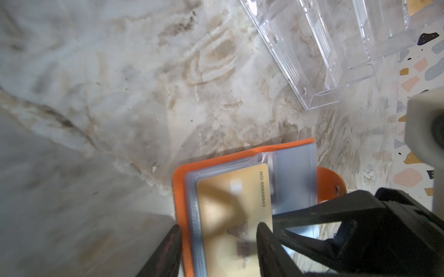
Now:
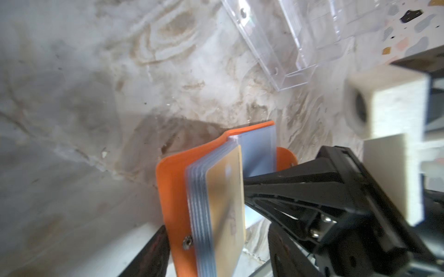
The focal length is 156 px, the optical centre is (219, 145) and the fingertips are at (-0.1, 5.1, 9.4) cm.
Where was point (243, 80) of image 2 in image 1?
[276, 100]
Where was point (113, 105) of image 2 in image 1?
[165, 122]
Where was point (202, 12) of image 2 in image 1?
[241, 39]
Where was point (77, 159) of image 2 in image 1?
[131, 173]
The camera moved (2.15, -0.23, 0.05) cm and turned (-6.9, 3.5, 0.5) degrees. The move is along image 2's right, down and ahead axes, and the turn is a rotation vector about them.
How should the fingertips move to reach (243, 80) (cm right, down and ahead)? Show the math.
Same point in image 1: (276, 100)
Lens distortion: small
With the camera's turn undone = (276, 100) rotated by (6.9, -3.5, -0.5) degrees = (267, 80)
Disparity in x = 267 - 243 = 24 px
Pixels from centre = 267 - 219 = 48 px
Depth = (focal length * move right - pixels from centre * move ahead) / disparity = (156 * 2.15 - 48 * 0.05) / 24 = (335.4 - 2.4) / 24 = 333 / 24 = 13.9 cm
Right of the camera: about 2.2 cm
Down from the camera: about -5.4 cm
From the fingertips = (right, down, depth) - fingertips = (2.2, -5.4, 13.9) - (-0.1, 5.1, 9.4) = (2.3, -10.5, 4.5) cm
Between the fingers? no
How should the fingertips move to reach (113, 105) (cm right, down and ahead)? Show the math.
Same point in image 1: (165, 122)
Lens distortion: small
With the camera's turn undone = (165, 122) rotated by (6.9, -3.5, -0.5) degrees = (152, 102)
Disparity in x = 152 - 113 = 39 px
Pixels from centre = 152 - 219 = -67 px
Depth = (focal length * move right - pixels from centre * move ahead) / disparity = (156 * 2.15 - (-67) * 0.05) / 39 = (335.4 - (-3.35)) / 39 = 338.75 / 39 = 8.7 cm
Right of the camera = (x - centre x) * depth / focal length = (113 - 219) * 8.7 / 156 = -5.9 cm
Down from the camera = (y - centre y) * depth / focal length = (105 - 145) * 8.7 / 156 = -2.2 cm
From the fingertips = (right, down, depth) - fingertips = (-5.9, -2.2, 8.7) - (-0.1, 5.1, 9.4) = (-5.8, -7.3, -0.7) cm
Between the fingers? no
